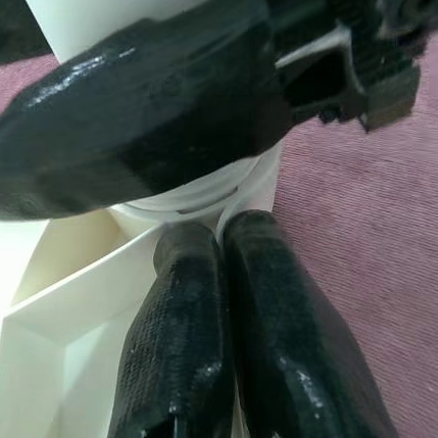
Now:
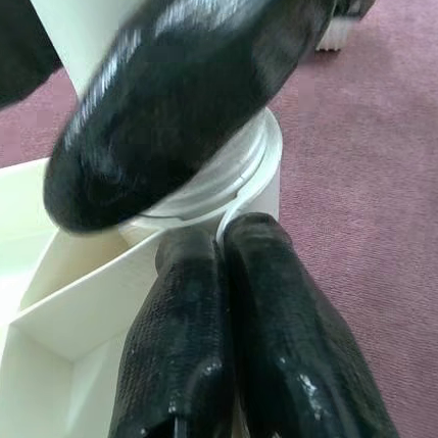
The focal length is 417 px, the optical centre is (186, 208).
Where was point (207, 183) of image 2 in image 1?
moved
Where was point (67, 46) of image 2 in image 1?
moved
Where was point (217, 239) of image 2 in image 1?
moved
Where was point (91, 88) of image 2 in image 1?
moved
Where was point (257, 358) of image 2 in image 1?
on the gripper
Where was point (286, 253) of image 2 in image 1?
on the gripper
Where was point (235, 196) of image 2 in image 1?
moved
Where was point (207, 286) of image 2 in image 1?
on the gripper
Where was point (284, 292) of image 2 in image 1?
on the gripper
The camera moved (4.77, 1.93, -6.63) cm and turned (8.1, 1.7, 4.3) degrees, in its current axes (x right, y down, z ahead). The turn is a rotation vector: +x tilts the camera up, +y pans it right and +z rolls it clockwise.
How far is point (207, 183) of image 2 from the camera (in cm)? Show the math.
Match in image 1: it moved, so can't triangulate
Estimated depth ≈ 9.4 cm
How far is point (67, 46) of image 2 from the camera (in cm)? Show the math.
Match in image 1: it moved, so can't triangulate
Estimated depth ≈ 8.1 cm
